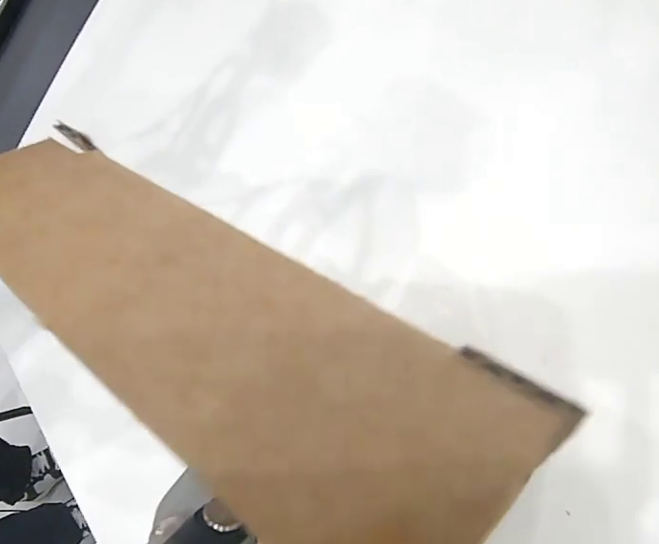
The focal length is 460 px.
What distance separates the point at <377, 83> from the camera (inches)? ~9.9 in
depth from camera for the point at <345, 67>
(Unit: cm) ~26.0 cm
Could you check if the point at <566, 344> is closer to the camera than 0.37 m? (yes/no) Yes
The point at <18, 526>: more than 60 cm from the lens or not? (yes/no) Yes
